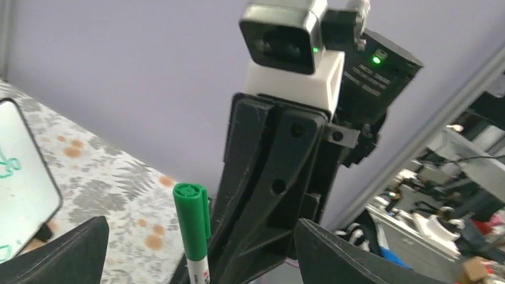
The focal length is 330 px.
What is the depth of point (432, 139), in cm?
71.1
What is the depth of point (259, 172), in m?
0.19
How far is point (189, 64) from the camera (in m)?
0.79
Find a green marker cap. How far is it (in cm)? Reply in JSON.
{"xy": [189, 194], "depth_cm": 13.3}
